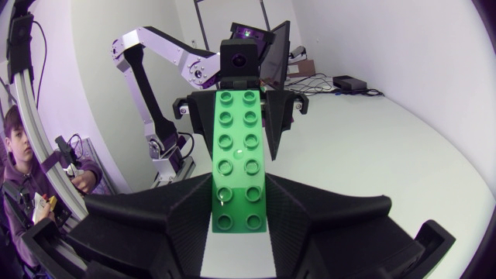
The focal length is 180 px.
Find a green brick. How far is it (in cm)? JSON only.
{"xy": [238, 187], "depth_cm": 10.1}
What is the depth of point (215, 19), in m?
2.336
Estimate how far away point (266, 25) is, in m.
2.246
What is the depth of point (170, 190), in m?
0.064
